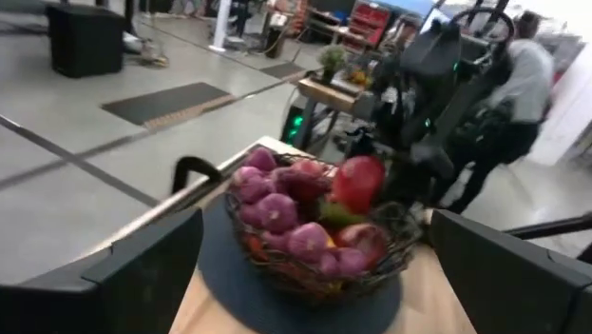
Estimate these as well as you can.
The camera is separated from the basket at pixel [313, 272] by 0.371 m.
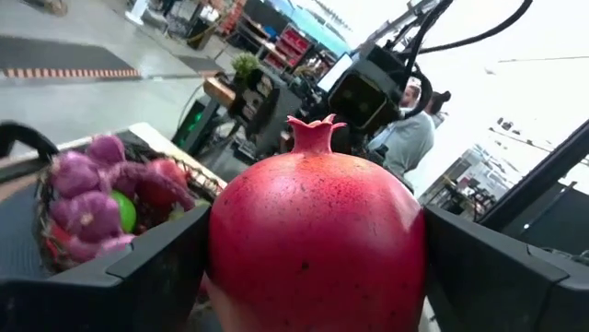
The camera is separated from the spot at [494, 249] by 0.072 m.
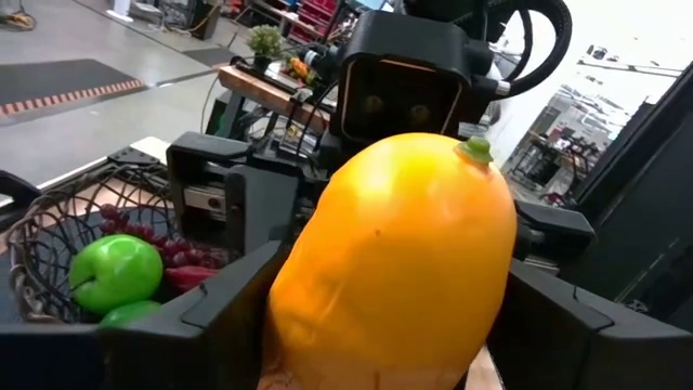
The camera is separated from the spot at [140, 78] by 3.118 m.
